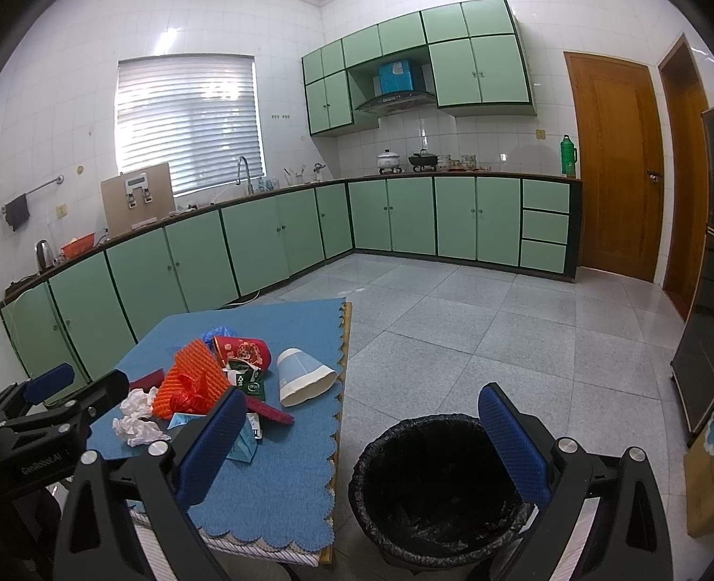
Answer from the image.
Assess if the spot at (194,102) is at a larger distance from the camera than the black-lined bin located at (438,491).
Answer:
Yes
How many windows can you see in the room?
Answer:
One window
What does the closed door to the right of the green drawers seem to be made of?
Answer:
Brown wood
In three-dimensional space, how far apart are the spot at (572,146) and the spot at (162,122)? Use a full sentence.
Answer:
distance from the spot at (572,146) to the spot at (162,122) is roughly 127.3 in
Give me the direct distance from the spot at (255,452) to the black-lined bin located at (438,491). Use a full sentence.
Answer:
Taking depth into account, the spot at (255,452) and the black-lined bin located at (438,491) are 20.3 in apart.
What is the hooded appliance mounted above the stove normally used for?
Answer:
It is normally used to draw away smoke and steam from cooking.
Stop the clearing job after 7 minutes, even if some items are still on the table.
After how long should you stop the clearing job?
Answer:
I should stop after 7 minutes.
